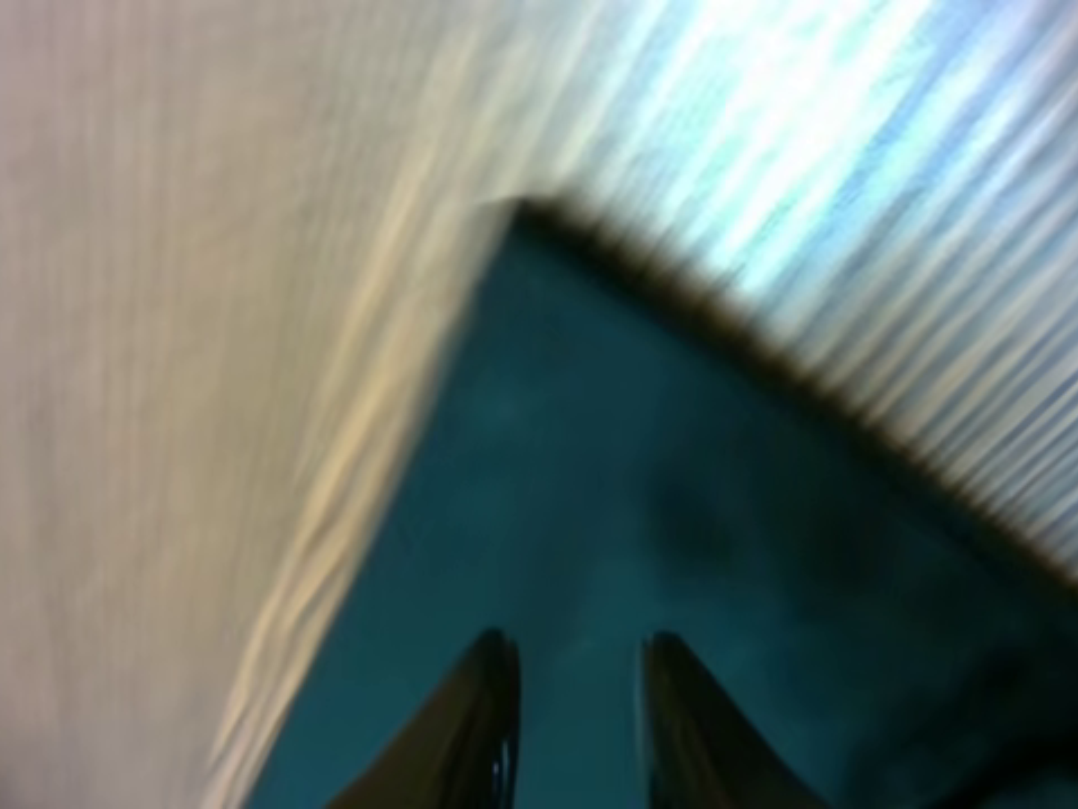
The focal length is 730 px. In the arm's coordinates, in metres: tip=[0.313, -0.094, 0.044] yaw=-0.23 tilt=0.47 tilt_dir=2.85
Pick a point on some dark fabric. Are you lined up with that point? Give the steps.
Dark fabric: at (638, 495)
Going straight down, the gripper lands at: (703, 486)
Gap right in the image: about -0.013 m
Gap up in the image: about -0.006 m
Image right, in the arm's axes = (cos(yaw), sin(yaw)) = (cos(-0.23), sin(-0.23)) = (0.974, -0.228)
Image up, in the arm's axes = (-sin(yaw), cos(yaw)) = (0.228, 0.974)
Move = gap right * image right + gap up * image up = -0.013 * (0.974, -0.228) + (-0.006) * (0.228, 0.974) = (-0.014, -0.003) m
Goal = tip + move = (0.313, -0.094) + (-0.014, -0.003) = (0.299, -0.097) m
Length of the move = sqrt((-0.014)^2 + (-0.003)^2) = 0.014 m
Lined up (within 0.02 m)? 0.014 < 0.02, so yes
